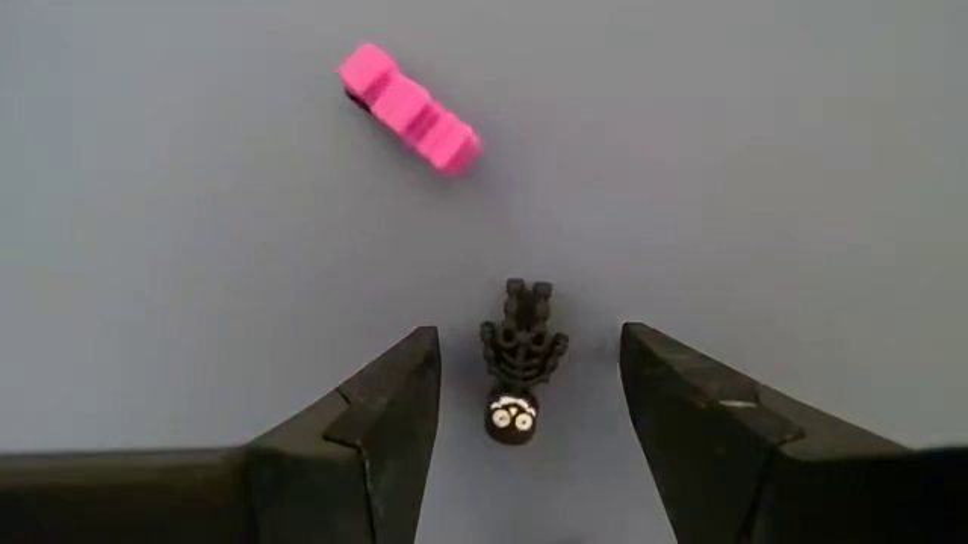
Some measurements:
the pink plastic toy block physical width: 0.4 inches.
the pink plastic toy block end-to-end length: 1.4 inches.
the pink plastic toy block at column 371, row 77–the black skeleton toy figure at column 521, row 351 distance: 2.6 inches.
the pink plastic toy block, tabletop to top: 0.6 inches.
